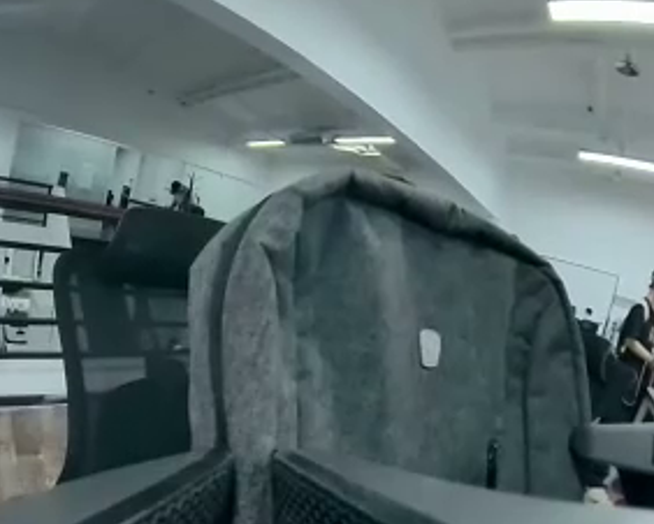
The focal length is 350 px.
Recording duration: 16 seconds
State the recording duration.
16 seconds
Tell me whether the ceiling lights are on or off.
on
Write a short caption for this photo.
Grey backpack in an office
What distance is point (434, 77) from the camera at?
about 3.17 meters
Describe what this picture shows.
A grey backpack stands close to the camera in an office-like room, with a black mesh chair behind it and a person at the right edge.
